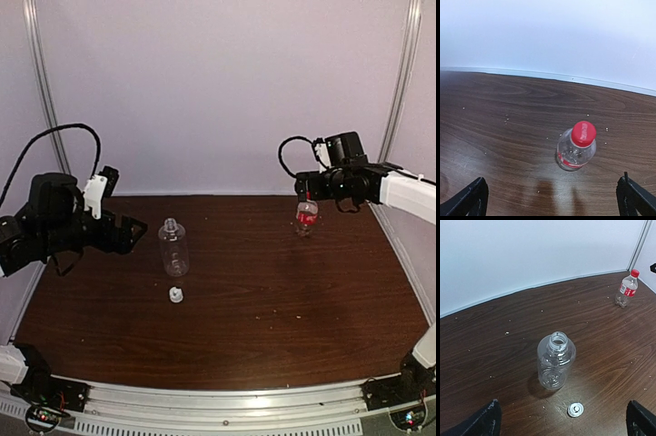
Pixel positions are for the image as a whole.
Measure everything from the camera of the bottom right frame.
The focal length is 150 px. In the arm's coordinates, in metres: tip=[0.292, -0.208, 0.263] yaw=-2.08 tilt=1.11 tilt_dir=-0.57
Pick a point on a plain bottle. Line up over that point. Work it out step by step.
Plain bottle: at (556, 366)
Spot straight below the gripper: (550, 428)
Error right in the picture ≈ 0.002 m
Error up in the picture ≈ 0.091 m
Picture right, in the arm's axes = (cos(yaw), sin(yaw)) = (cos(-2.08), sin(-2.08)) = (-0.487, -0.873)
Picture up, in the arm's axes = (-sin(yaw), cos(yaw)) = (0.873, -0.487)
Move = error right · picture right + error up · picture up = 0.002 · (-0.487, -0.873) + 0.091 · (0.873, -0.487) = (0.078, -0.046) m
New position = tip + move = (0.292, -0.208) + (0.078, -0.046) = (0.370, -0.254) m
Length of the move = √(0.078² + (-0.046)²) = 0.091 m
Lined up to begin with (within 0.02 m)? 0.091 ≥ 0.02, so no
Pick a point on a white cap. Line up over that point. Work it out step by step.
White cap: at (575, 409)
Spot straight below the gripper: (550, 428)
Error right in the picture ≈ 0.054 m
Error up in the picture ≈ 0.041 m
Picture right, in the arm's axes = (cos(yaw), sin(yaw)) = (cos(-2.08), sin(-2.08)) = (-0.487, -0.873)
Picture up, in the arm's axes = (-sin(yaw), cos(yaw)) = (0.873, -0.487)
Move = error right · picture right + error up · picture up = 0.054 · (-0.487, -0.873) + 0.041 · (0.873, -0.487) = (0.009, -0.067) m
New position = tip + move = (0.292, -0.208) + (0.009, -0.067) = (0.301, -0.275) m
Length of the move = √(0.009² + (-0.067)²) = 0.068 m
Lined up to begin with (within 0.02 m)? 0.068 ≥ 0.02, so no
